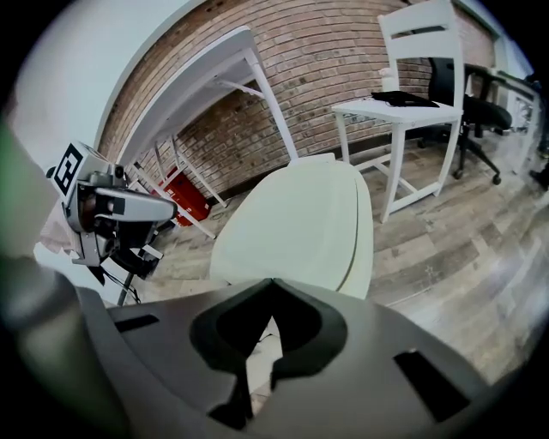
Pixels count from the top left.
**Question:** Let me know how far beyond the surface at (322, 168) the surface at (184, 139) sits along the viewing direction. Use a full sentence.
**Answer:** The distance from the camera to the surface at (184, 139) minus the distance to the surface at (322, 168) comes out to 601 mm.

**Question:** Okay, the surface at (236, 171) versus the surface at (292, 134): which one's closer to the camera? Use a full sentence.
**Answer:** Of the surface at (236, 171) and the surface at (292, 134), the lower depth value goes to the surface at (292, 134).

**Question:** Which is the more distant of the surface at (214, 203) and the surface at (381, 297)? Use a full sentence.
**Answer:** Comparing the surface at (381, 297) and the surface at (214, 203), the more distant object is the surface at (214, 203).

**Question:** what's the real distance the surface at (381, 297) to the surface at (292, 134)
Use a full sentence.
**Answer:** The surface at (381, 297) and the surface at (292, 134) are 1009 mm apart.

**Question:** What's the distance to the surface at (217, 213) from the camera position? Use a full sentence.
**Answer:** Seen from the camera, the surface at (217, 213) lies at a depth of 1137 mm.

**Question:** Not the pixel distance, the real one: how far is the surface at (217, 213) from the surface at (214, 203)? Use a full sentence.
**Answer:** The segment joining the surface at (217, 213) and the surface at (214, 203) has a length of 212 mm.

